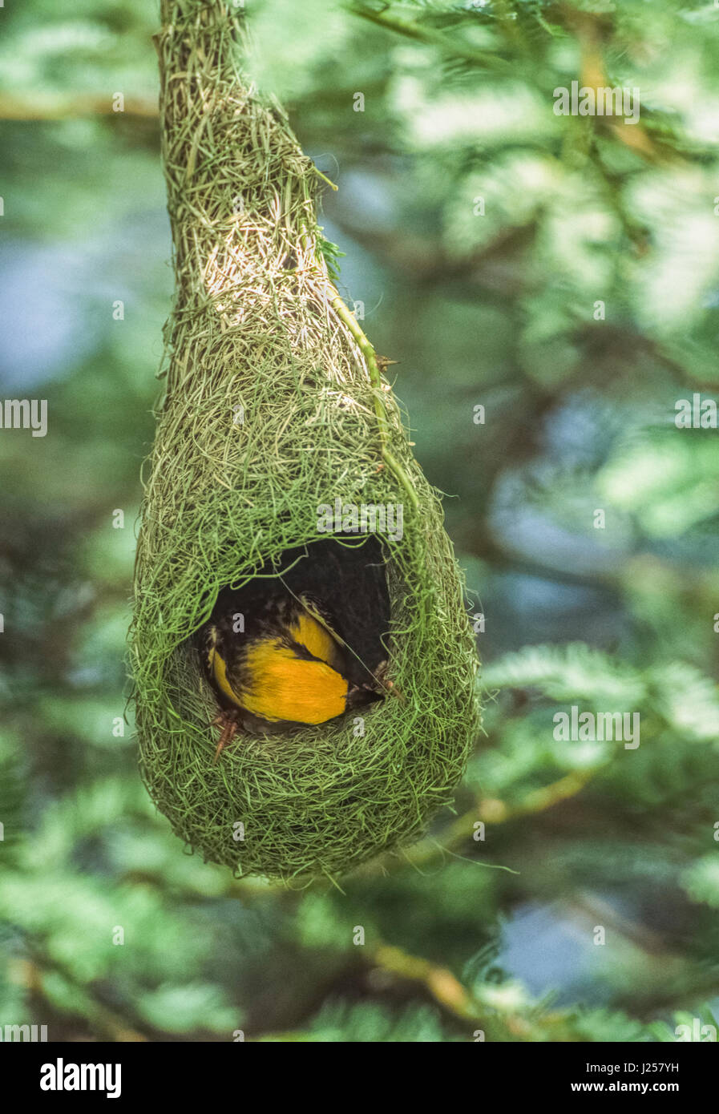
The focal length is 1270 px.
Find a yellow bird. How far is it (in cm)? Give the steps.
Location: (293, 648)
Opposite edges: (216, 720), (385, 579)
Span in pixels = √((385 − 216)² + (720 − 579)²) = 220 px
Physical span ≈ 8.0 cm
Distance from the camera = focal length × physical span / span in pixels = 1270 × 8.0 / 220 = 46.2 cm
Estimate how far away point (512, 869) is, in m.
0.628
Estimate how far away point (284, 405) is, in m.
0.434
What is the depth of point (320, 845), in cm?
44.6
